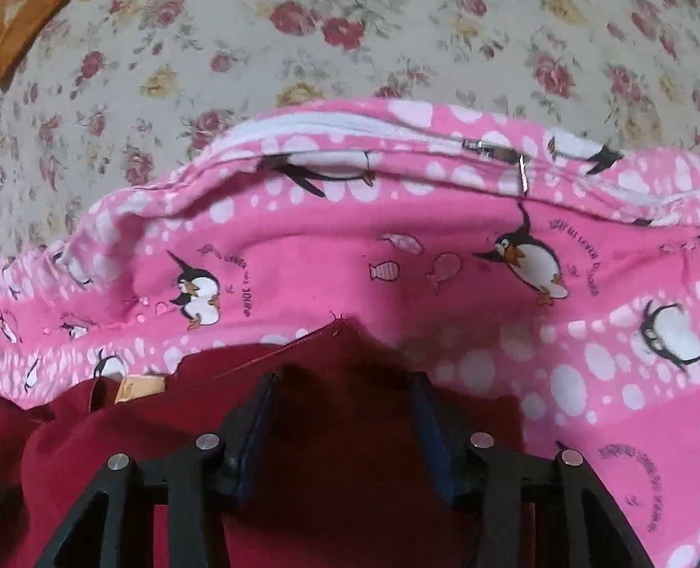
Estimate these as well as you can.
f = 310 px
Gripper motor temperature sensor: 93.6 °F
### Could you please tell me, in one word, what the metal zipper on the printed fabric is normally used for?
Fastening

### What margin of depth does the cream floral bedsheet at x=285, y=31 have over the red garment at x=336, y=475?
About 3.2 centimeters.

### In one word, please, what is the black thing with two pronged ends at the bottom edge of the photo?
Gripper

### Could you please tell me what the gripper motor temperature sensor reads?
The gripper motor temperature sensor reads 93.6 °F.

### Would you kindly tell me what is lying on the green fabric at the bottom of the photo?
That fabric is dark red, not green.

